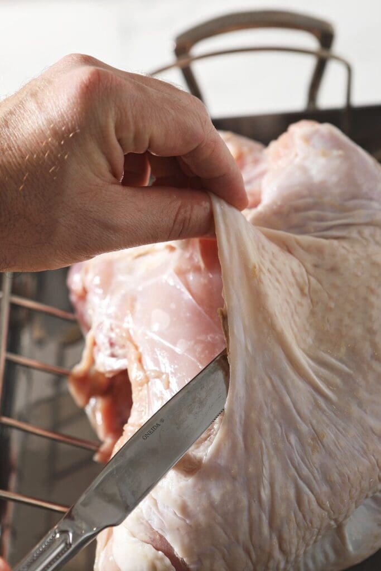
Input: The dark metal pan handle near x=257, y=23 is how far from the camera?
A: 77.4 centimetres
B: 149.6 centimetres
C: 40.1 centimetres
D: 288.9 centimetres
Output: A
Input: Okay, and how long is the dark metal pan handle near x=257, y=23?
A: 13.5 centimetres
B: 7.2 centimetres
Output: A
